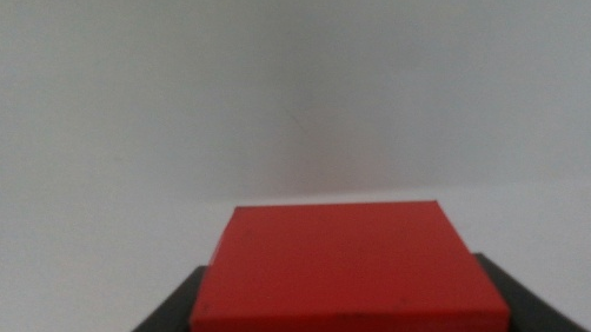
Operator: Give me the range from the camera to the spot at pixel (11, 281). Measure in cm.
Robot: 17.7 cm
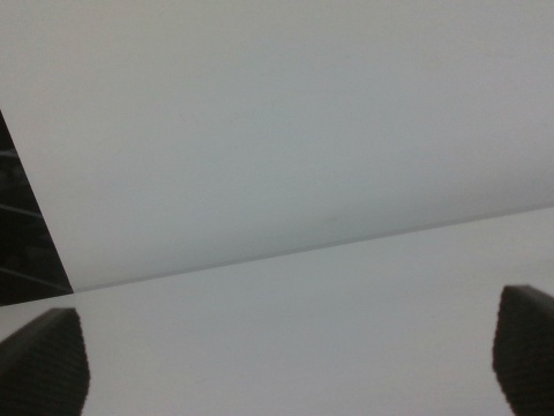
Operator: Give me the range from the camera to the spot at pixel (401, 336). Measure in cm.
Robot: 42.4 cm
